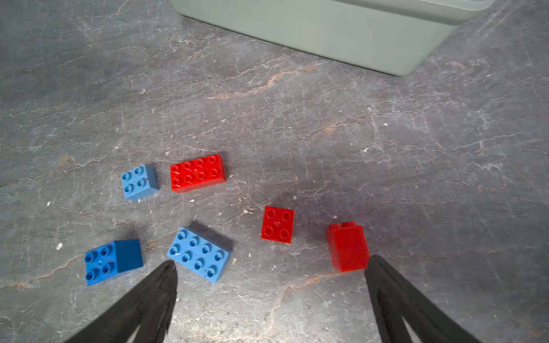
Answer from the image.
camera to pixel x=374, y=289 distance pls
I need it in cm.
about 9.1 centimetres
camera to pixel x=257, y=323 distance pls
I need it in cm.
about 20.9 centimetres
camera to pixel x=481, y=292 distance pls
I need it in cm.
about 20.8 centimetres
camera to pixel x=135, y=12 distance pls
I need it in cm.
about 35.4 centimetres
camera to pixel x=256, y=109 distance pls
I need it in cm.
about 28.5 centimetres
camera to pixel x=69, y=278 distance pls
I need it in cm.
about 23.1 centimetres
